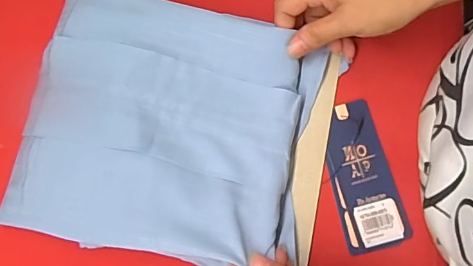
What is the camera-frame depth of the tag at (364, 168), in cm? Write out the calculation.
Edges: (343, 103), (382, 249)
Real span parallel to the image plane ~ 12.8 cm
Apparent span = sqrt((382 - 343)**2 + (249 - 103)**2) = 151 px
Focal length ~ 420 px
Depth = focal length * real span / apparent span = 420 * 12.8 / 151 = 35.6 cm
